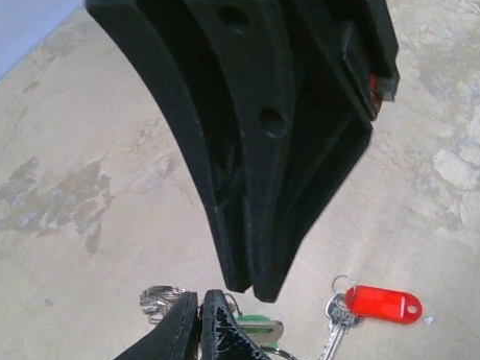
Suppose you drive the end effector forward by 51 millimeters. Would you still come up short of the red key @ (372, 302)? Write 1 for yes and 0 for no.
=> 1
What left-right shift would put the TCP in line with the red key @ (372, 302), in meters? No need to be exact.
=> 0.10 to the right
